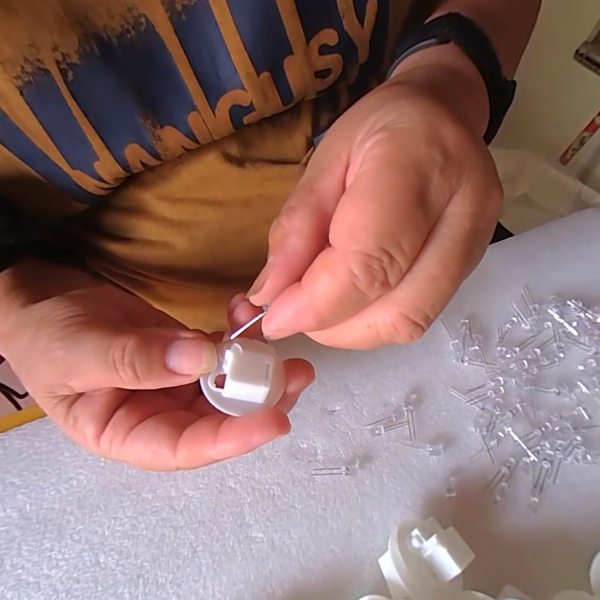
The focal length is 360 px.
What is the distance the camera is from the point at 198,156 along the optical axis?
20.0cm

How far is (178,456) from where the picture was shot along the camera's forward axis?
0.134 metres

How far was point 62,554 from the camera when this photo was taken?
17.6 centimetres

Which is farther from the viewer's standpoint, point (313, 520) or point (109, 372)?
point (313, 520)

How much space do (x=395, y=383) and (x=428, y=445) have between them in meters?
0.038

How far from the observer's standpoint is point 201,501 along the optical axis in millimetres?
187

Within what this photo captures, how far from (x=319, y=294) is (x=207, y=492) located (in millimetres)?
146

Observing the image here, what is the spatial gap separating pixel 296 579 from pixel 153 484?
0.283 ft

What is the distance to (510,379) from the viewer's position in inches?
8.51

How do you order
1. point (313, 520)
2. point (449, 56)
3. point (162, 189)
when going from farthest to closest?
point (162, 189), point (313, 520), point (449, 56)

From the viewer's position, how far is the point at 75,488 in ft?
0.625

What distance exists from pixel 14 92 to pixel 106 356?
12.5 cm

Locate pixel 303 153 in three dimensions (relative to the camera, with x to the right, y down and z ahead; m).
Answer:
(0.002, -0.089, 0.219)

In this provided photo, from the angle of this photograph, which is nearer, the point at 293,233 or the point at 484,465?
the point at 293,233

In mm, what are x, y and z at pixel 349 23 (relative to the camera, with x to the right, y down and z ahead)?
(24, -133, 174)

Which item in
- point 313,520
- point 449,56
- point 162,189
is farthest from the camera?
point 162,189

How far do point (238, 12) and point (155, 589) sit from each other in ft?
0.867

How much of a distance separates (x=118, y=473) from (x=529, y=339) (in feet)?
0.838

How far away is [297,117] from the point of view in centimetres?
21.2

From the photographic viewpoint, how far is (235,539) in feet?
0.589

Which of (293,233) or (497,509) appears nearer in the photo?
(293,233)

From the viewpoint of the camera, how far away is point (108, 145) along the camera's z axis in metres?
0.175

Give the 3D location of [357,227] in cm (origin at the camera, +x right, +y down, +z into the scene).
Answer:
(1.5, -1.9, 9.4)
